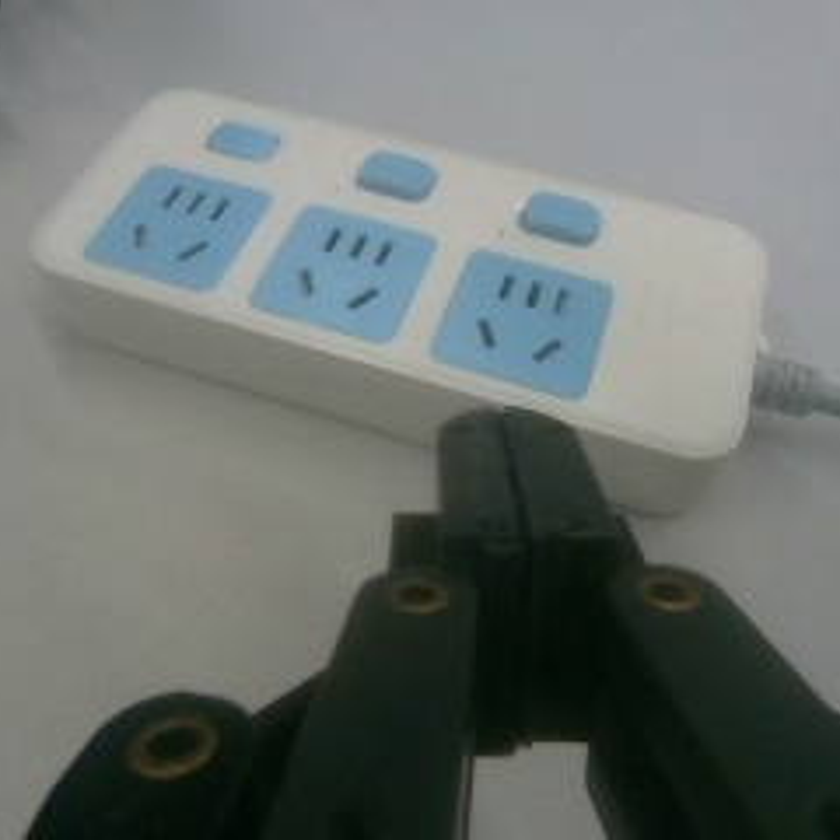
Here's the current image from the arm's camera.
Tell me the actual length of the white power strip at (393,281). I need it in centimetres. Approximately 16.3 centimetres
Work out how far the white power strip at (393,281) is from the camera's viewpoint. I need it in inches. Approximately 6.7 inches
